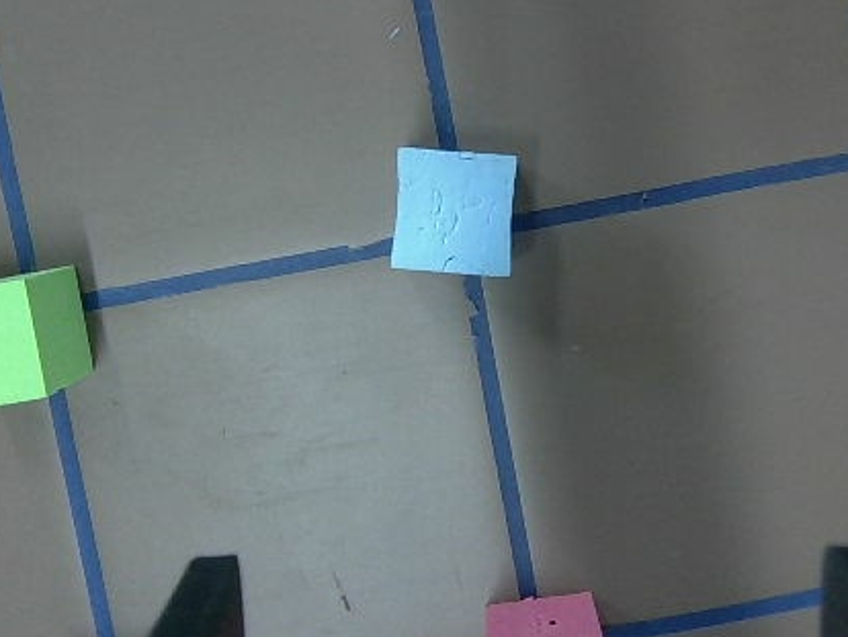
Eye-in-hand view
Q1. Is the block at pixel (3,341) positioned less than 6 inches from the arm's fingertips? (yes/no)
A1. no

